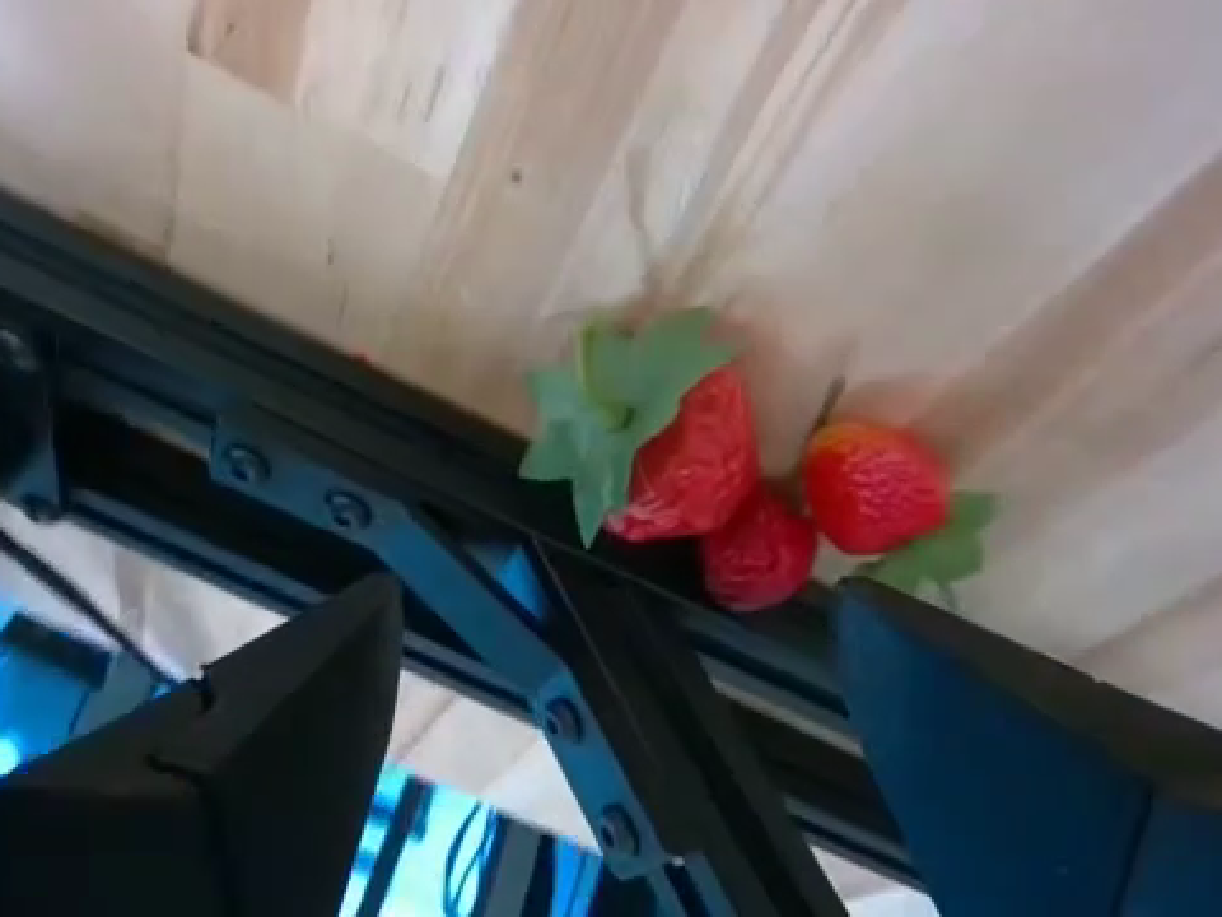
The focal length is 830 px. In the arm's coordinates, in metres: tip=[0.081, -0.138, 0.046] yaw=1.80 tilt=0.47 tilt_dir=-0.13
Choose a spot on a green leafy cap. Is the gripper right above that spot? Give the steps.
Green leafy cap: at (607, 396)
Going straight down, the gripper lands at: (642, 454)
Error right in the picture ≈ -0.007 m
Error up in the picture ≈ 0.004 m
Picture right, in the arm's axes = (cos(yaw), sin(yaw)) = (cos(1.80), sin(1.80)) = (-0.227, 0.974)
Picture up, in the arm's axes = (-sin(yaw), cos(yaw)) = (-0.974, -0.227)
Move = error right · picture right + error up · picture up = -0.007 · (-0.227, 0.974) + 0.004 · (-0.974, -0.227) = (-0.002, -0.008) m
Target = tip + move = (0.081, -0.138) + (-0.002, -0.008) = (0.079, -0.146) m
Length of the move = √((-0.002)² + (-0.008)²) = 0.008 m
Lined up (within 0.02 m)? 0.008 < 0.02, so yes
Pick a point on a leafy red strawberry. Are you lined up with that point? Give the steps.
Leafy red strawberry: at (647, 441)
Going straight down, the gripper lands at: (642, 454)
Error right in the picture ≈ 0.000 m
Error up in the picture ≈ 0.001 m
Picture right, in the arm's axes = (cos(yaw), sin(yaw)) = (cos(1.80), sin(1.80)) = (-0.227, 0.974)
Picture up, in the arm's axes = (-sin(yaw), cos(yaw)) = (-0.974, -0.227)
Move = error right · picture right + error up · picture up = 0.000 · (-0.227, 0.974) + 0.001 · (-0.974, -0.227) = (-0.001, 0.000) m
Target = tip + move = (0.081, -0.138) + (-0.001, 0.000) = (0.080, -0.138) m
Length of the move = √((-0.001)² + 0.000²) = 0.001 m
Lined up (within 0.02 m)? 0.001 < 0.02, so yes
